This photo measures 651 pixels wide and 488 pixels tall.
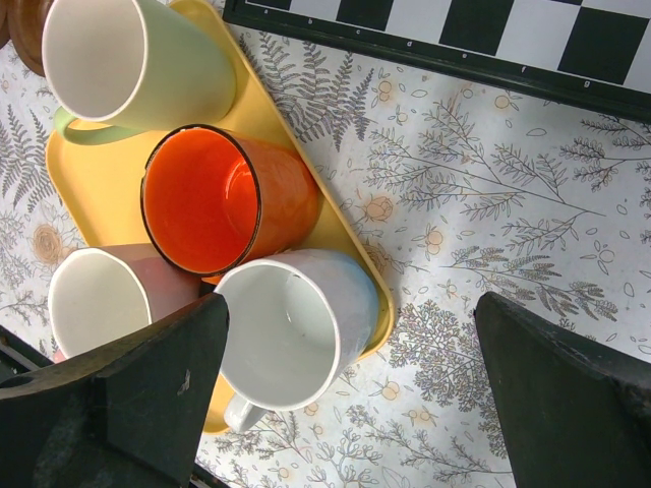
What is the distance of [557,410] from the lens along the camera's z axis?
0.290 feet

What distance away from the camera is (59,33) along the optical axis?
0.274 m

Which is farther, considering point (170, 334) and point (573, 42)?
point (573, 42)

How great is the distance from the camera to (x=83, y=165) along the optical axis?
413 mm

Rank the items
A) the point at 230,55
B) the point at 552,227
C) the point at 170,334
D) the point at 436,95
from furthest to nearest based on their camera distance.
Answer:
the point at 230,55, the point at 436,95, the point at 552,227, the point at 170,334

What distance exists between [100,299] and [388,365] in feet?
0.656

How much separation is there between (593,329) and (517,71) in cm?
16.6

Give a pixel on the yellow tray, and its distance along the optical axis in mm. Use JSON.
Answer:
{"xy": [102, 173], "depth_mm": 406}

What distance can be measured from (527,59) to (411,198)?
11.0 cm

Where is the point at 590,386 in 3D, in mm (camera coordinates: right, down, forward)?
(48, 26, 76)

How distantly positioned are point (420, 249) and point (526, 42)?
0.466 ft

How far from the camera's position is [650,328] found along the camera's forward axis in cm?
25.2

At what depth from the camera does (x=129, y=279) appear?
0.284m

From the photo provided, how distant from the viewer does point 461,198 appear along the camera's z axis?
0.289 meters

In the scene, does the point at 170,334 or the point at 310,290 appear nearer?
the point at 170,334

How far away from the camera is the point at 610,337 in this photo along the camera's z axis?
26.1cm

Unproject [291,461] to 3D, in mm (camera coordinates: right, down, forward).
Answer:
(-28, 180, 363)

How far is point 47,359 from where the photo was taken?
18.46 inches
